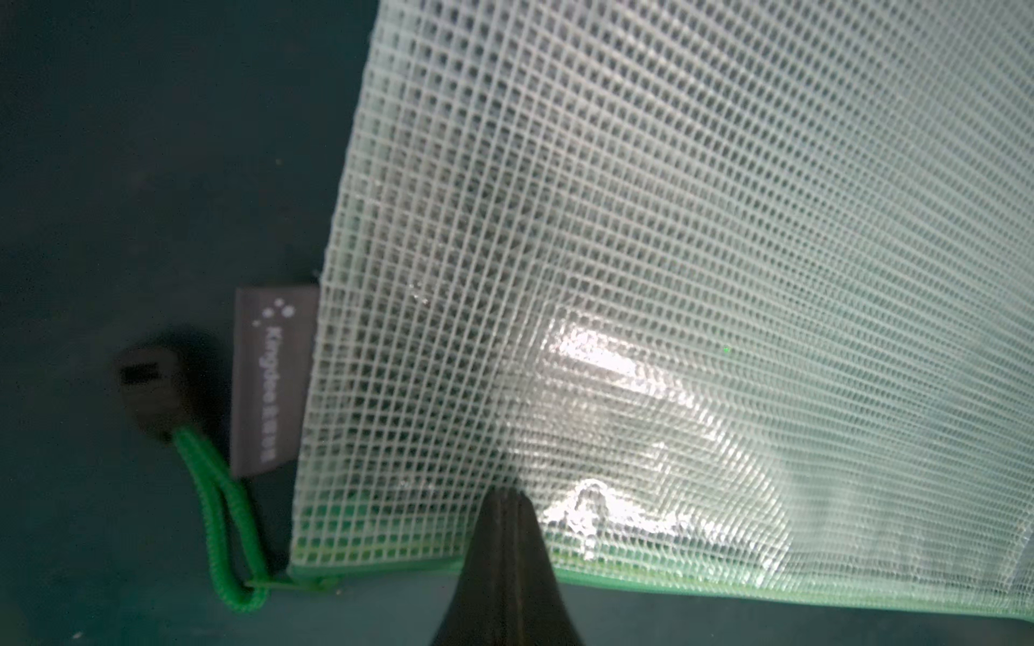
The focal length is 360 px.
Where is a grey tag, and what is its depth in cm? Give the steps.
Location: (274, 313)
Endpoints: (271, 469), (277, 287)
Size in pixels = √((277 − 271)² + (469 − 287)²) = 182 px
Real size ≈ 3.6 cm
Depth = focal length × real size ÷ size in pixels = 360 × 3.6 ÷ 182 = 7.1 cm
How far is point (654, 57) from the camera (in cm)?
7.2
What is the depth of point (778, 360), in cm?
9.8
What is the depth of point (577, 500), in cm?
9.7
